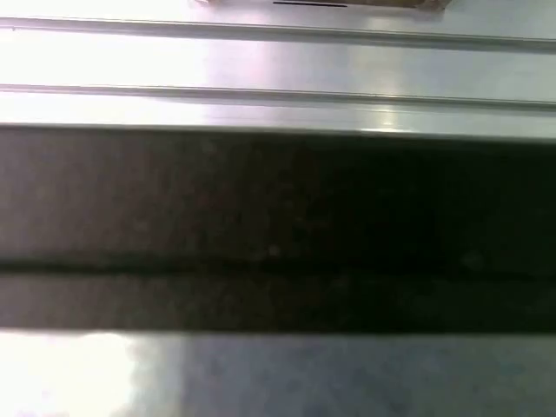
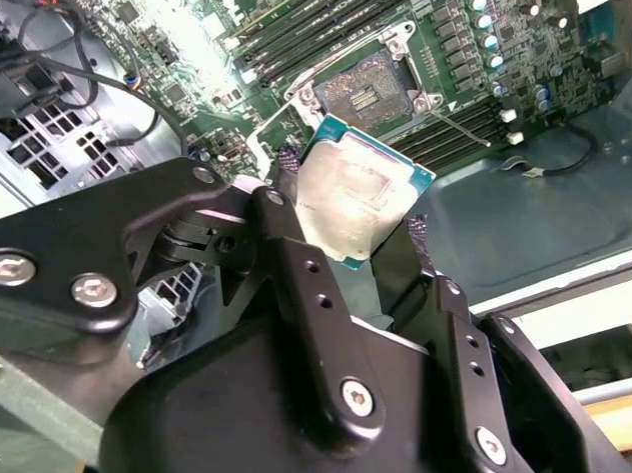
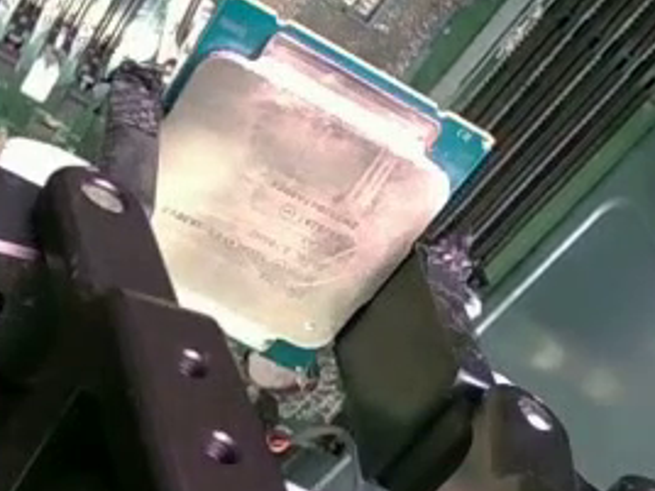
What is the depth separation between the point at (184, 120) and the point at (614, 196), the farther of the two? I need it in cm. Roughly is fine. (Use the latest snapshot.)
14
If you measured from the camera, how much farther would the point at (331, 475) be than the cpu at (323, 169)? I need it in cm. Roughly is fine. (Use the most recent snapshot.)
19
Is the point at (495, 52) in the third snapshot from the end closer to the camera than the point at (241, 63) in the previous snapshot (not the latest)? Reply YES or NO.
YES.
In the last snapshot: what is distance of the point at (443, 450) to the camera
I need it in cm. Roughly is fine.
13
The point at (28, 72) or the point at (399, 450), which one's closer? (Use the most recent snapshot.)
point at (399, 450)
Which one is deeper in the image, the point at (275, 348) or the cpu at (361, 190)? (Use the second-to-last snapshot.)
cpu at (361, 190)
